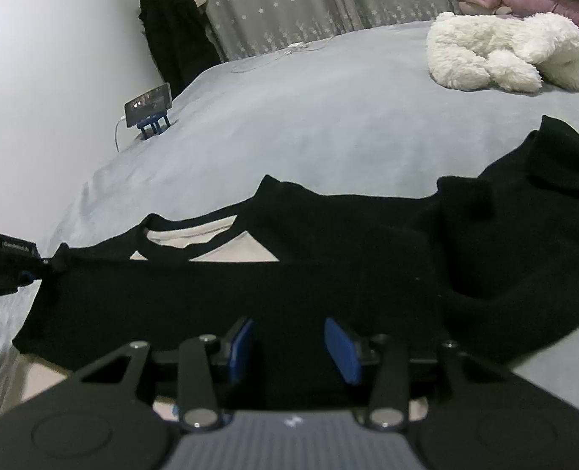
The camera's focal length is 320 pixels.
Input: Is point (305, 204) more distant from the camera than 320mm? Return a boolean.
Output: false
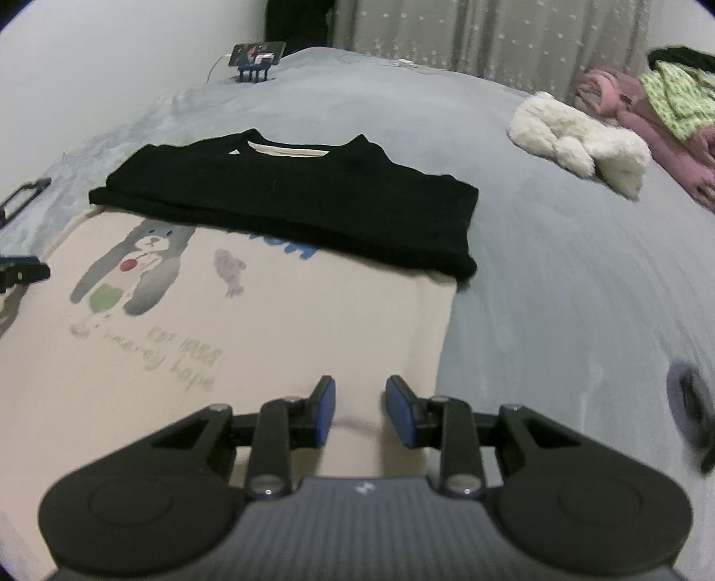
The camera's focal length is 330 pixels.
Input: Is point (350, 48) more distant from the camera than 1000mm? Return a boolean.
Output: true
